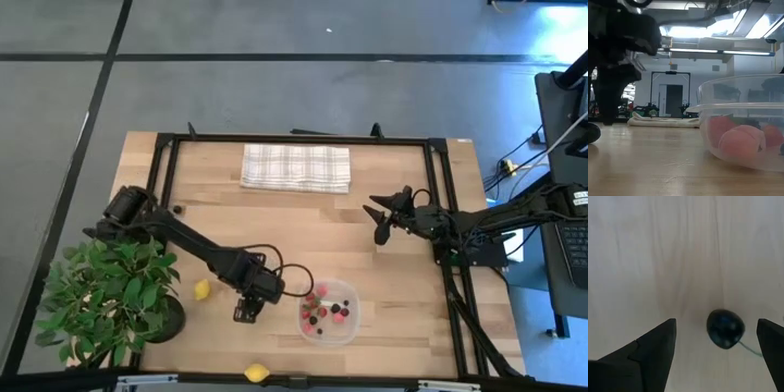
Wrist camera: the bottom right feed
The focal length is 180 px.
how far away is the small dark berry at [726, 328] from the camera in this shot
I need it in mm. roughly 108 mm
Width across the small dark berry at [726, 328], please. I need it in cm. roughly 2.4 cm
